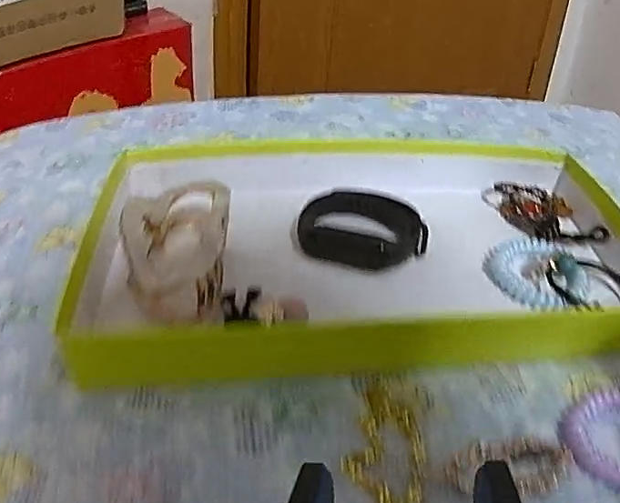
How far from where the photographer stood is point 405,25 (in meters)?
1.107

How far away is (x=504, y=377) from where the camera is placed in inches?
8.75

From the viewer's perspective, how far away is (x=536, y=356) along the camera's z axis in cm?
22.5

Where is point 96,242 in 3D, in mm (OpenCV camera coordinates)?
(-104, -7, 260)

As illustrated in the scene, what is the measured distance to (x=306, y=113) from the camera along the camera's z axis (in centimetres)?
43.7

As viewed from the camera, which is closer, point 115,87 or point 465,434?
point 465,434

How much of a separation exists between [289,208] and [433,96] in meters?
0.229

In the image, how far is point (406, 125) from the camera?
1.405 ft

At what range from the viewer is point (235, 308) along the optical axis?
243mm

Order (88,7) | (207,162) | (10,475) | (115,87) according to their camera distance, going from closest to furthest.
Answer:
1. (10,475)
2. (207,162)
3. (88,7)
4. (115,87)

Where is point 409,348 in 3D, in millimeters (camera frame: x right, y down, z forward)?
(39, 38, 214)

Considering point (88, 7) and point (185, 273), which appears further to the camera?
point (88, 7)

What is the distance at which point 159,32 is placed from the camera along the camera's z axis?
29.95 inches

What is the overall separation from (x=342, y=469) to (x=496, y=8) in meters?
1.262

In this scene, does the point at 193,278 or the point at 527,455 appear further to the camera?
the point at 193,278

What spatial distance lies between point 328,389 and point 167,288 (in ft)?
0.246

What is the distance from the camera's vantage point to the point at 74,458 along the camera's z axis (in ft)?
0.615

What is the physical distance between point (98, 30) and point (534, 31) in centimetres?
105.3

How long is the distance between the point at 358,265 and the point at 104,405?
0.442ft

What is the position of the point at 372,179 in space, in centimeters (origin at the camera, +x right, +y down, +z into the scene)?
(3.7, -4.4, 33.7)

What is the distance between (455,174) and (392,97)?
0.532 feet

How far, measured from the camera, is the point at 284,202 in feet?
1.065

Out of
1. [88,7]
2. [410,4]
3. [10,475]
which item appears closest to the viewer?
[10,475]
